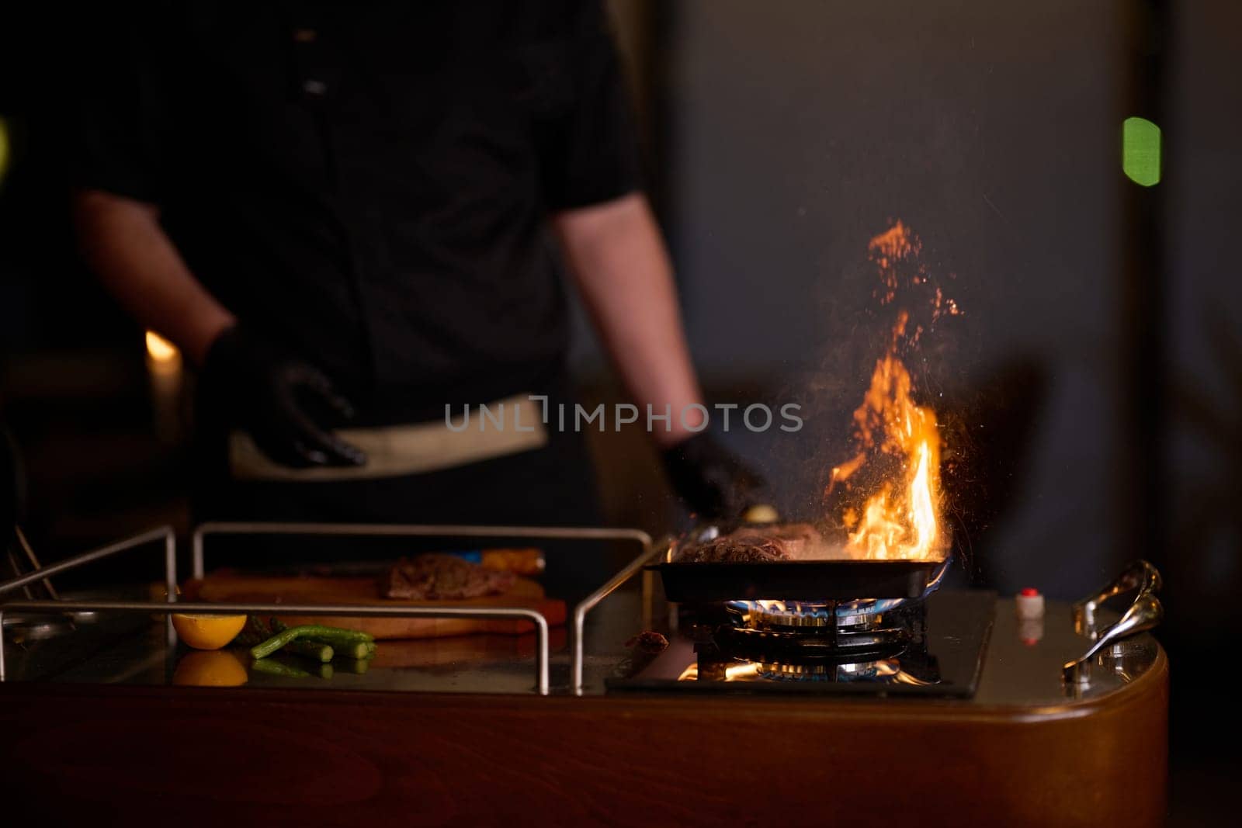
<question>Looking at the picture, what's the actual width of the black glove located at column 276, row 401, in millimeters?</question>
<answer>Around 109 millimeters</answer>
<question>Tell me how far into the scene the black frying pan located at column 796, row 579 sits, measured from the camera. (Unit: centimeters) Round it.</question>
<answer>Around 168 centimeters</answer>
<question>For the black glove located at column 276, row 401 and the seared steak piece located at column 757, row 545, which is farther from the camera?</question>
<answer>The black glove</answer>
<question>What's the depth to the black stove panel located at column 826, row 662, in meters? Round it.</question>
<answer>Around 1.69 meters</answer>
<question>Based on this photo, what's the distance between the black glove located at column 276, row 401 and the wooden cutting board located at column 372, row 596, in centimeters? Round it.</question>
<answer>Around 42 centimeters</answer>
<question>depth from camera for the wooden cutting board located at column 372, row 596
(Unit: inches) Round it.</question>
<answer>Around 77 inches</answer>
